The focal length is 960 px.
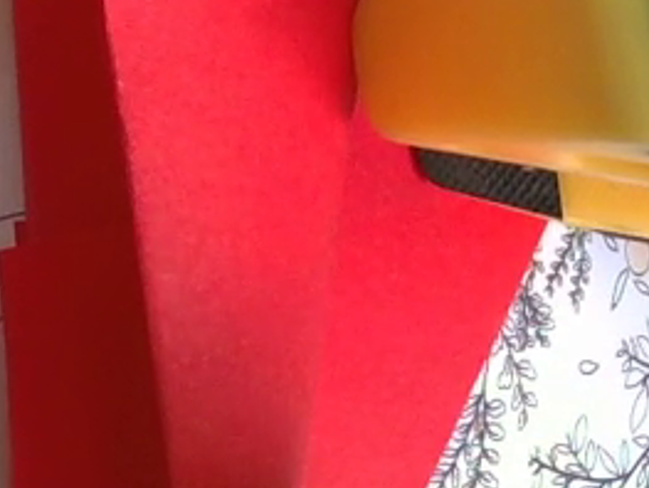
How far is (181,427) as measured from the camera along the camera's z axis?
0.310 feet

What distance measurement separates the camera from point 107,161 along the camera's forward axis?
94 millimetres

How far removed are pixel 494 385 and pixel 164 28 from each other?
0.080 m

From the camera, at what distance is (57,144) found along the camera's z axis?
9.8 cm

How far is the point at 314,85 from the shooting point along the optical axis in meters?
0.104

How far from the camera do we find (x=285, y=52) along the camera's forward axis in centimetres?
10.1

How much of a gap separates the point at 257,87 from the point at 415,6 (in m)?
0.018

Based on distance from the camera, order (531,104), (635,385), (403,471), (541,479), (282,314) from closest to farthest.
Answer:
(531,104)
(282,314)
(403,471)
(541,479)
(635,385)

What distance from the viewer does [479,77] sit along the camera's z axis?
0.086 metres

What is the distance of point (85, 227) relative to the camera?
0.314 ft

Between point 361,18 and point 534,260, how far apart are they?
68 mm

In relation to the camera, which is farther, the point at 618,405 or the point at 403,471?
the point at 618,405

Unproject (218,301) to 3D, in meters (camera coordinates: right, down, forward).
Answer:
(-0.011, 0.006, 0.097)

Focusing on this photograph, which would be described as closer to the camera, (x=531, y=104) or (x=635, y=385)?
(x=531, y=104)

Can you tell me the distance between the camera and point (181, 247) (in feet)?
0.312

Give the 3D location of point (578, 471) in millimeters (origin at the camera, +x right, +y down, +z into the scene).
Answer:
(43, 38, 159)

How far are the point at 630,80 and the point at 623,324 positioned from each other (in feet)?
0.355

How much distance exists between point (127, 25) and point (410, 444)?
66 mm

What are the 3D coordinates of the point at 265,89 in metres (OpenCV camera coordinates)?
(-0.006, -0.016, 0.100)

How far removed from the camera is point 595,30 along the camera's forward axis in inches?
2.93

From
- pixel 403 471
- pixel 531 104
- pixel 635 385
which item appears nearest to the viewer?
pixel 531 104

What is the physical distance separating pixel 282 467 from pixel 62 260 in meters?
0.031

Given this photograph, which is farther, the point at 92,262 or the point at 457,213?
the point at 457,213
